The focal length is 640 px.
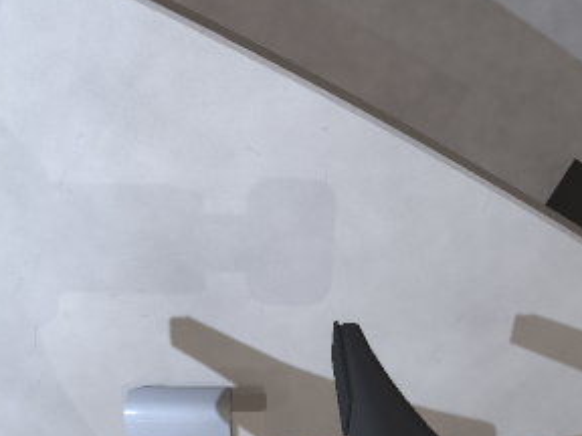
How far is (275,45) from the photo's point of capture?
2.788 ft

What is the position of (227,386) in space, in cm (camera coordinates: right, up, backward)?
(-2.6, -6.9, -25.3)

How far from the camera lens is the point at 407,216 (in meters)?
0.23

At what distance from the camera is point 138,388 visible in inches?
9.66

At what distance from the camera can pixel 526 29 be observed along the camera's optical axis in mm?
853

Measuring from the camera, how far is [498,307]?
0.800 ft

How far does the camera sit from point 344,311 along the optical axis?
240 millimetres

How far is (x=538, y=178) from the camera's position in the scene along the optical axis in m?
0.95

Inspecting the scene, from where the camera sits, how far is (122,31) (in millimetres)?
195

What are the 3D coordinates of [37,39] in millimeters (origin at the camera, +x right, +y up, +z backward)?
(-84, 59, -194)
